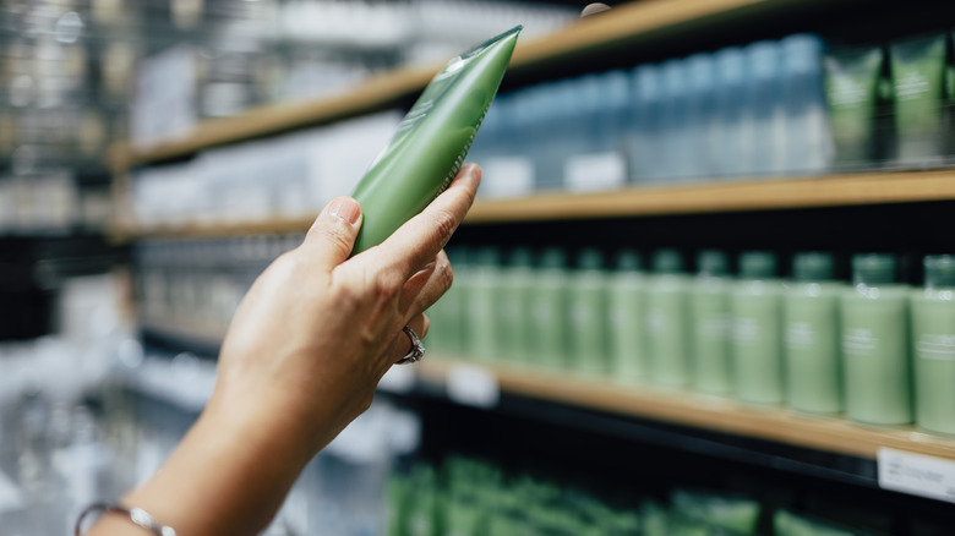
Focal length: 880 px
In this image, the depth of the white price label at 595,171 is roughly 754 millimetres.
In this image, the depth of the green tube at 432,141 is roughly 421 millimetres.
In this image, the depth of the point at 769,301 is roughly 639 millimetres.
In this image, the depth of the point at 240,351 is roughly 381 millimetres.
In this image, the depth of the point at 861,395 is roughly 584 millimetres.
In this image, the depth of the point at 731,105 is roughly 671 millimetres.
